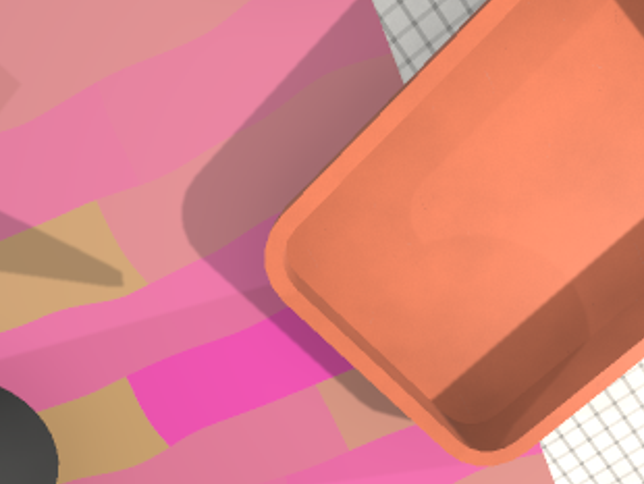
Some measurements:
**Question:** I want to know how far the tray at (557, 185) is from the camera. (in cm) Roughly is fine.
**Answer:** 20 cm.

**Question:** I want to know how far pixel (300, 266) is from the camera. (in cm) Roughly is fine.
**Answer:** 20 cm.

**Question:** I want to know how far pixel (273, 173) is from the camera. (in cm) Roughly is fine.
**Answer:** 20 cm.

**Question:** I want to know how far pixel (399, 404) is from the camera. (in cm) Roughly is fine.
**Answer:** 19 cm.

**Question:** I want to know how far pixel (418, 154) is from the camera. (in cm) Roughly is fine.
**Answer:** 19 cm.

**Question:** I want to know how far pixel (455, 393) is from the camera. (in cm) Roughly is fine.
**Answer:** 21 cm.

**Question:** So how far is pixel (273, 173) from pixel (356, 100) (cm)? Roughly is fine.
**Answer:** 4 cm.

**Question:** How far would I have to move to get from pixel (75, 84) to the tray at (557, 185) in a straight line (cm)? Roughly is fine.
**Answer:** 20 cm.

